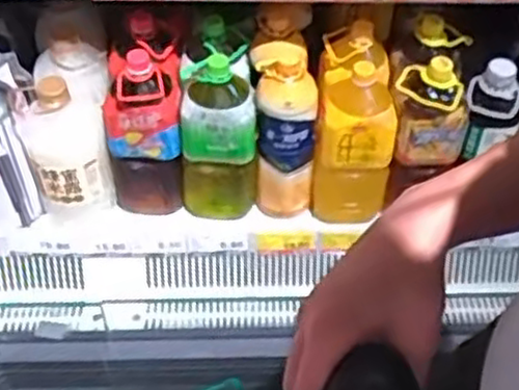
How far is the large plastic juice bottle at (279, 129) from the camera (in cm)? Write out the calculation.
Edge pixels: (282, 41), (288, 218)
Physical size ≈ 27.6 cm
Size in the image = √((288 - 282)² + (218 - 41)²) = 177 px
Focal length ≈ 760 px
Distance from the camera = focal length × physical size / size in the image = 760 × 27.6 / 177 = 118.5 cm
